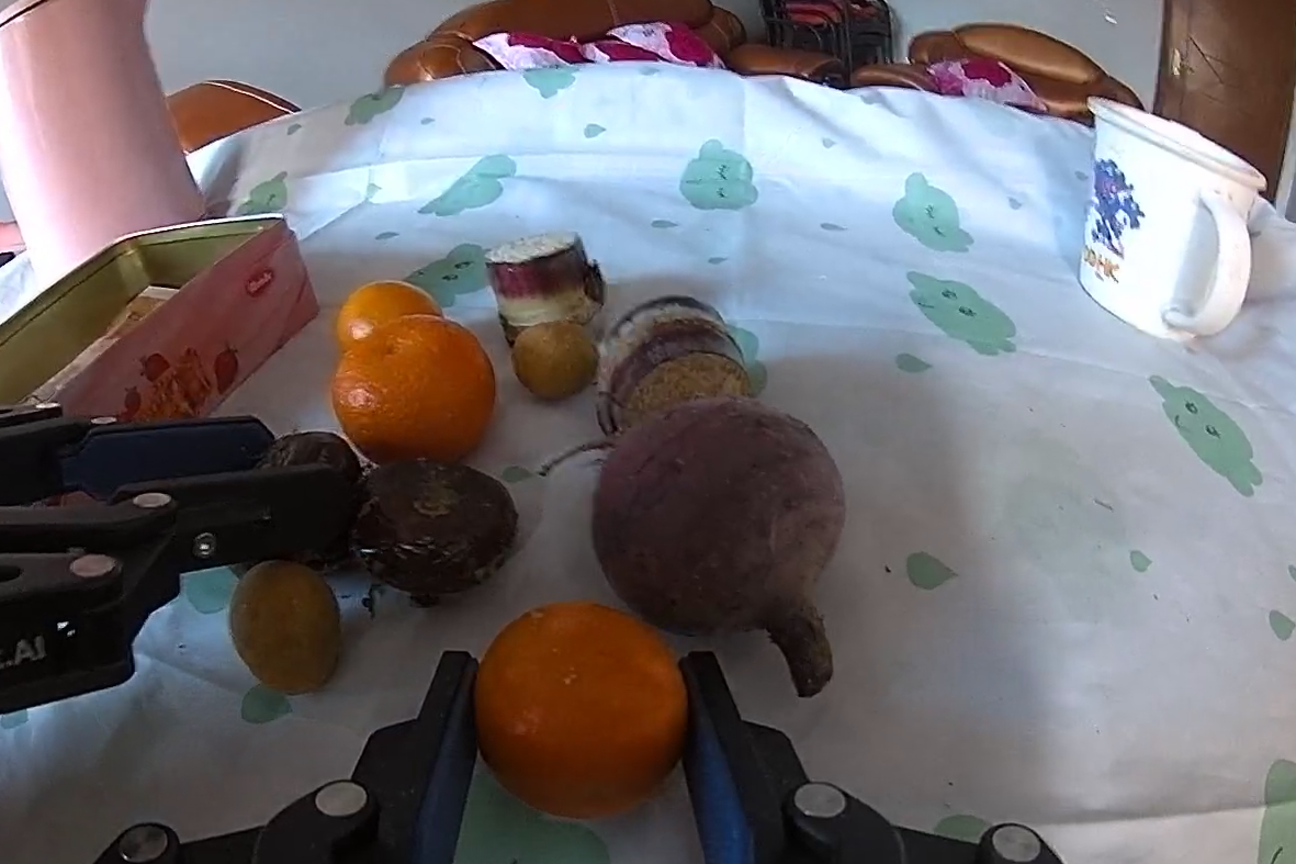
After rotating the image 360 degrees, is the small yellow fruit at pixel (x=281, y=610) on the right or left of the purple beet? left
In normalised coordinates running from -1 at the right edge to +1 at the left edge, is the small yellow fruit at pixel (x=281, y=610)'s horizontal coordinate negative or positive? positive
